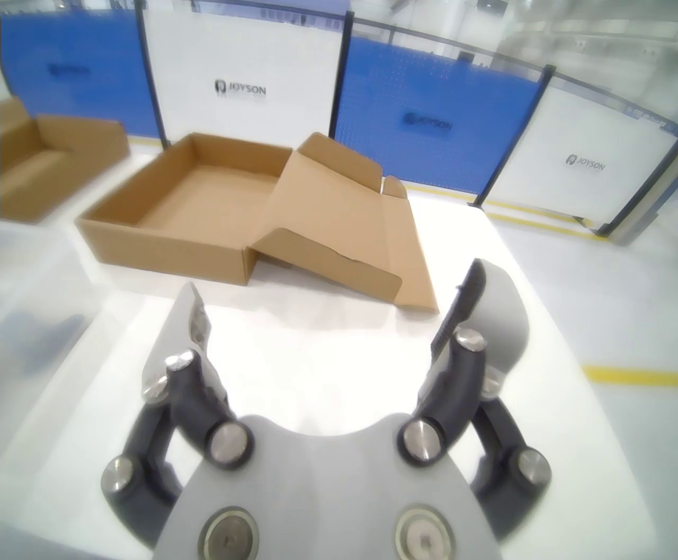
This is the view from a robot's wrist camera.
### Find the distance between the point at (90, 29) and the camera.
67.2 in from the camera.

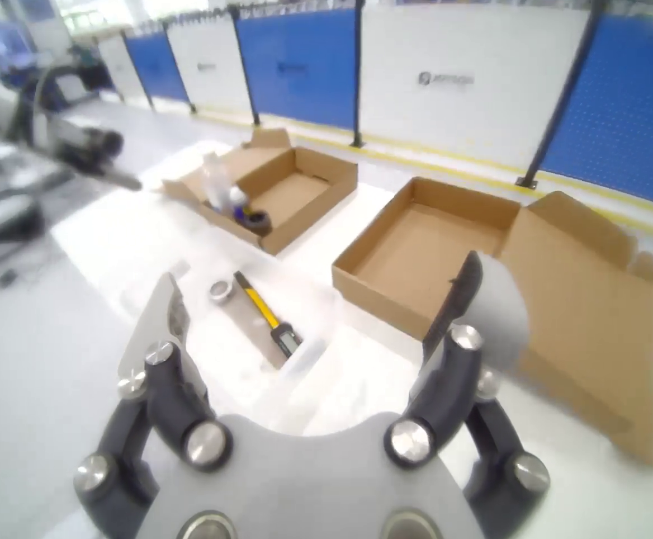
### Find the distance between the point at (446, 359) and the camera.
3.1 in from the camera.

